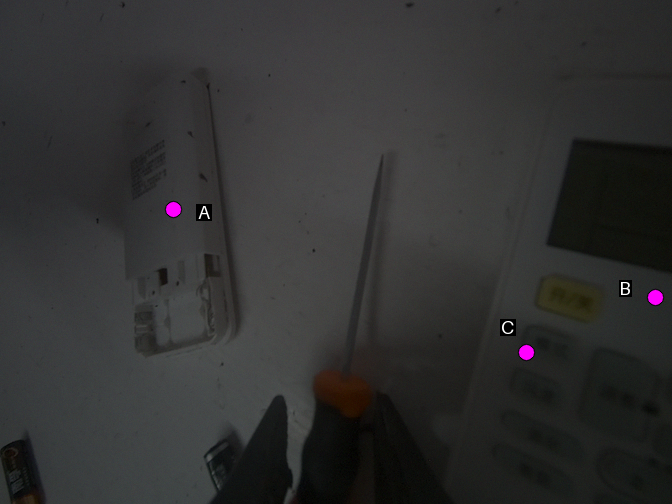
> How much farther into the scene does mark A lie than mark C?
0.049m
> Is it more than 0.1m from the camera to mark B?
no
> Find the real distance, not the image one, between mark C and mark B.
0.028m
